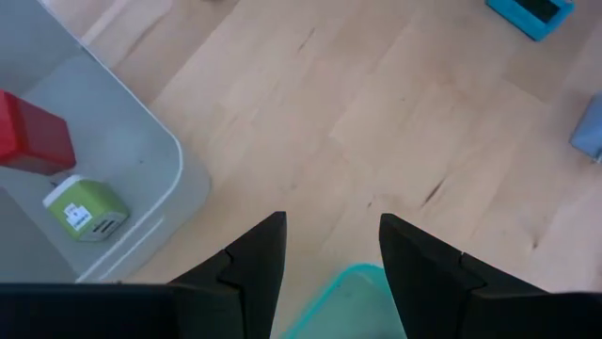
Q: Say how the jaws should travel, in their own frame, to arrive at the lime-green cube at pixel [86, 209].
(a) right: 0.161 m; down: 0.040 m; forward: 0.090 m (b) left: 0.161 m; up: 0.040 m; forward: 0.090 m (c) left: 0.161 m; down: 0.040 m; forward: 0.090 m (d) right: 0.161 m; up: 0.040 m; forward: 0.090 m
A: (c) left: 0.161 m; down: 0.040 m; forward: 0.090 m
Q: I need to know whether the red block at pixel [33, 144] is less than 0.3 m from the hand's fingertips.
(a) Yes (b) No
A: (a) Yes
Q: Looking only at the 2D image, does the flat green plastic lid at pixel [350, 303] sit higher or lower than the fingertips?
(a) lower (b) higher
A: (a) lower
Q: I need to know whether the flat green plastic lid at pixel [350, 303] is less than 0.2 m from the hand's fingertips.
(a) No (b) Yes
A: (b) Yes
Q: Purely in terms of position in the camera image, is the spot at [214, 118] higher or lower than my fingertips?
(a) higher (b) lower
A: (a) higher
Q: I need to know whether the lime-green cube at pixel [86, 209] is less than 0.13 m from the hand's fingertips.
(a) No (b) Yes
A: (a) No
